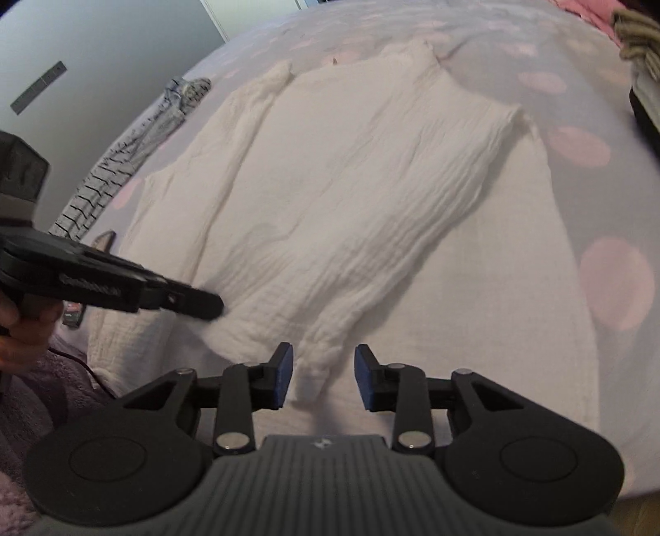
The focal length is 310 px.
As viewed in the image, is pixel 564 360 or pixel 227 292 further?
pixel 227 292

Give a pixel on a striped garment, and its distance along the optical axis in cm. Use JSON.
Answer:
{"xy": [135, 140], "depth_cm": 54.1}

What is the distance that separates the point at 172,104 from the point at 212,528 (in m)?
0.774

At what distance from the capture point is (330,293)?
0.643 feet

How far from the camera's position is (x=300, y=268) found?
0.208 meters

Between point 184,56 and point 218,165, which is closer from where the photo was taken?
point 218,165

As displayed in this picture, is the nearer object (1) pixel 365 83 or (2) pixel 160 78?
(1) pixel 365 83

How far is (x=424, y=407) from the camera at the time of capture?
7.0 cm

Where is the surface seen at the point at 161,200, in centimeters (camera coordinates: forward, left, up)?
(36.6, 22.1, 10.4)

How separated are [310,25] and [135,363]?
1063 millimetres

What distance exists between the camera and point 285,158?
314 millimetres

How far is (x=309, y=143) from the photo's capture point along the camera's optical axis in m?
0.319

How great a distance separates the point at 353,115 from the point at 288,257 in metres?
0.211

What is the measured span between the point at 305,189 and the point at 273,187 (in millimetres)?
40

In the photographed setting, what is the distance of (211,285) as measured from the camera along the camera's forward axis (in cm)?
24.6

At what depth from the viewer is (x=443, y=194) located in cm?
21.2

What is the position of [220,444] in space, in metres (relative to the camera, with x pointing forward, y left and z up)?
(0.054, 0.022, -0.034)

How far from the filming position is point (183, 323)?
0.244 metres
